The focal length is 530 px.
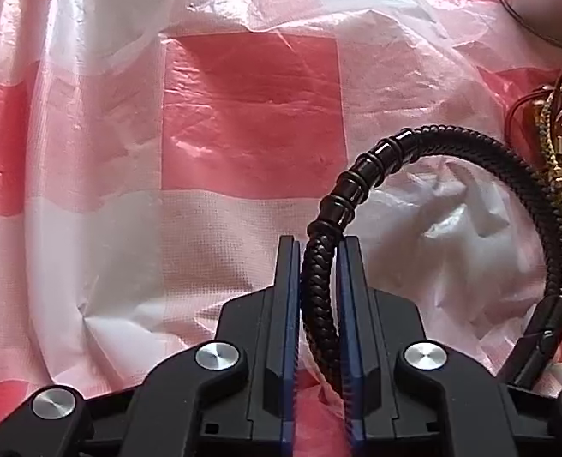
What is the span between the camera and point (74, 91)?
16.6cm

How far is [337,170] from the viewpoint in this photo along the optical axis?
15.7 cm

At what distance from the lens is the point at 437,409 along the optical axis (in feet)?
0.25

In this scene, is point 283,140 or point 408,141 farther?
point 283,140

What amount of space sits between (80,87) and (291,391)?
0.13 metres

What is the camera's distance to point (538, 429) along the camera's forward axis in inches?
2.85

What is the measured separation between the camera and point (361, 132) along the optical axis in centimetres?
16.1

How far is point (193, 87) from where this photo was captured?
161 millimetres

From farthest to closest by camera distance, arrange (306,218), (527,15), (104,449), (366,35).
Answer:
(527,15)
(366,35)
(306,218)
(104,449)

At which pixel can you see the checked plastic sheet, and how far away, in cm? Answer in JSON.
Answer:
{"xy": [57, 77], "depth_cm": 16.9}

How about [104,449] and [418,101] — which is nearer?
[104,449]

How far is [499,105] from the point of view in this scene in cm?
16.6

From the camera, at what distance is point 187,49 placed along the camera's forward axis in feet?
0.54

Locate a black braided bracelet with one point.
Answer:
(486, 154)

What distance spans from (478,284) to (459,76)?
0.07m

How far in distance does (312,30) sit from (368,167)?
68mm

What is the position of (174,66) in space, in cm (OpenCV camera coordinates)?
(-3.5, -5.1, 16.3)

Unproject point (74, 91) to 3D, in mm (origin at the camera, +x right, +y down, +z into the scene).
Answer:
(-71, -44, 166)

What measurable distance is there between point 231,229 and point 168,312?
29 mm
